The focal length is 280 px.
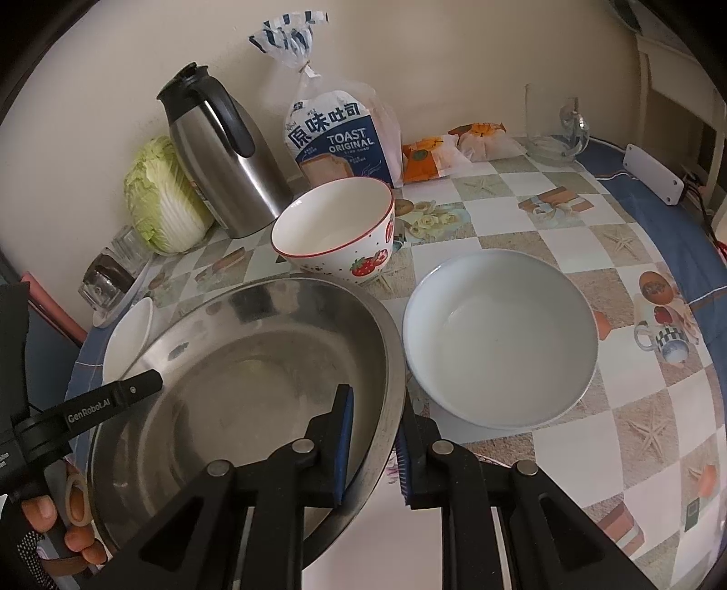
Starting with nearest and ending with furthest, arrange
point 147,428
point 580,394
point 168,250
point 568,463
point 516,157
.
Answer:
1. point 580,394
2. point 568,463
3. point 147,428
4. point 516,157
5. point 168,250

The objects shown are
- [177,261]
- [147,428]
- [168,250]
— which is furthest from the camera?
[177,261]

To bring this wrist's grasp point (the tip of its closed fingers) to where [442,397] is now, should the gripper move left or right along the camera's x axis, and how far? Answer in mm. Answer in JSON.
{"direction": "right", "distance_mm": 36}

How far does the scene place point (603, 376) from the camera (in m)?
0.14

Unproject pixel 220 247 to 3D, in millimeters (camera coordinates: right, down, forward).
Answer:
(-235, -114, 387)

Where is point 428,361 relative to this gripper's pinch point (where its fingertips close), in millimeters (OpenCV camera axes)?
(33, -13, 26)

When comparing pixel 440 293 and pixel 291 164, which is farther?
pixel 291 164

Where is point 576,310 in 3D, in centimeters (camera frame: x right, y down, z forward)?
(12.3, -0.5, 13.1)

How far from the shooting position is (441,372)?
0.16 m

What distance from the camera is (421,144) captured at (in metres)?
0.32

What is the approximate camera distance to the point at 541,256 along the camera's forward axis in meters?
0.21

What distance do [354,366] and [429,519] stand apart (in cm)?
10.7

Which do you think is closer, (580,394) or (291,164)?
(580,394)

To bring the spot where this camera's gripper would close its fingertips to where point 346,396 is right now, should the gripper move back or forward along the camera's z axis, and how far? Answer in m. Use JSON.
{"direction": "back", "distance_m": 0.021}

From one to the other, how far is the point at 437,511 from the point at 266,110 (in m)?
0.55

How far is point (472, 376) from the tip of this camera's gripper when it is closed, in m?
0.07

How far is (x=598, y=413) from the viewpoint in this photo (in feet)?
0.44

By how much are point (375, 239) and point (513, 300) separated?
0.11 metres

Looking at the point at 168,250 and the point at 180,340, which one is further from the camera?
the point at 168,250

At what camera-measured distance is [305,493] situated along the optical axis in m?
0.07

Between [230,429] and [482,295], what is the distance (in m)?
0.19

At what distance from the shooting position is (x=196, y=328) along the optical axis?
0.21 meters

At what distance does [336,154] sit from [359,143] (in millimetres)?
34

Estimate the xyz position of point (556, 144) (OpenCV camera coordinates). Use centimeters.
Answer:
(27.9, -26.1, 28.2)

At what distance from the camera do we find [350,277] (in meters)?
0.23

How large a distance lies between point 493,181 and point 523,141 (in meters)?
0.15

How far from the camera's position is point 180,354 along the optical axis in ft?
0.67
